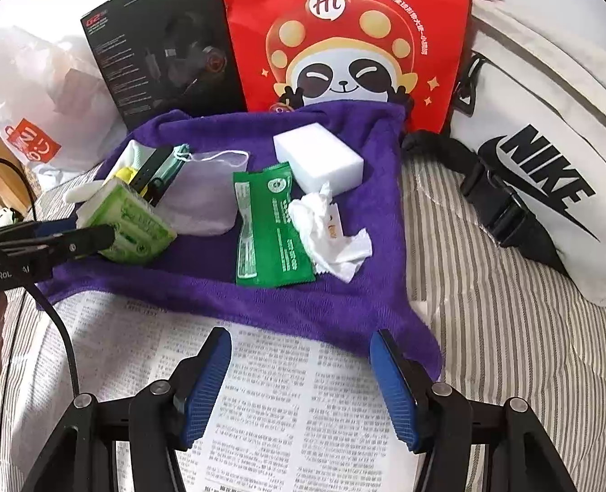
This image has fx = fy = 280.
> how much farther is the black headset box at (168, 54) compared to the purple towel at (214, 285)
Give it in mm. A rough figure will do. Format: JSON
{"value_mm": 74}
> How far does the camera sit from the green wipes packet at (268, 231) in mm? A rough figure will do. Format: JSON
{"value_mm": 211}
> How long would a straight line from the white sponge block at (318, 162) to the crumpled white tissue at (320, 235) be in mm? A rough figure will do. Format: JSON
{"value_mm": 73}
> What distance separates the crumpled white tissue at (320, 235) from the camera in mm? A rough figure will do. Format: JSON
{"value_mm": 186}
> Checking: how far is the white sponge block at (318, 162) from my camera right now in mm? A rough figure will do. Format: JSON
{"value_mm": 224}
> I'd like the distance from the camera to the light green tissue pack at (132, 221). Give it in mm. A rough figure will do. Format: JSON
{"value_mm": 180}
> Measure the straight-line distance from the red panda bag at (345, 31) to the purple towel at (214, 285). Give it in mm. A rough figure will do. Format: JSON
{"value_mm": 245}
